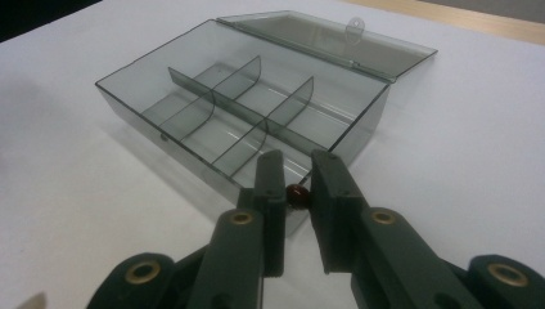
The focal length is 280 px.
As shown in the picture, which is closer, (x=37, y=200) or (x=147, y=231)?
(x=147, y=231)

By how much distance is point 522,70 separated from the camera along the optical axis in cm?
25.2

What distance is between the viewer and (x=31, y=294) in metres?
0.161

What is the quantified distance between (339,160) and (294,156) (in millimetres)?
109

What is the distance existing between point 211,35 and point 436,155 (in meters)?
0.225

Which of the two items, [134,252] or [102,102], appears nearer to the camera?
[134,252]

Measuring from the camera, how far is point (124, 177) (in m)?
0.209

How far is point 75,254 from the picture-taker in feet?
0.571

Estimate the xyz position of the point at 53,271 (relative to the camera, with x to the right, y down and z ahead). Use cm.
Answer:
(-13.3, 7.0, 16.9)

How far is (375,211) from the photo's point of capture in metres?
0.072

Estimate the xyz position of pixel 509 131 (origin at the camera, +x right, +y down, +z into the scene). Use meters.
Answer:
(0.179, -0.018, 0.208)

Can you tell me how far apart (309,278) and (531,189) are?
6.08 inches

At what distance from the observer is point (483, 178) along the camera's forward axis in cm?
18.5

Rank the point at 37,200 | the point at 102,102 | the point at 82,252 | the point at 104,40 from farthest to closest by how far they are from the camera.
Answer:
the point at 104,40
the point at 102,102
the point at 37,200
the point at 82,252

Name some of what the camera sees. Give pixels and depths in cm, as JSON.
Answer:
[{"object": "small dark red bead", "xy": [296, 195], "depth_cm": 9.8}]

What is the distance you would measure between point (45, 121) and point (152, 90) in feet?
0.350

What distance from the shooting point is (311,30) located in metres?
0.322

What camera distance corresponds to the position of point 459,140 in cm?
20.6
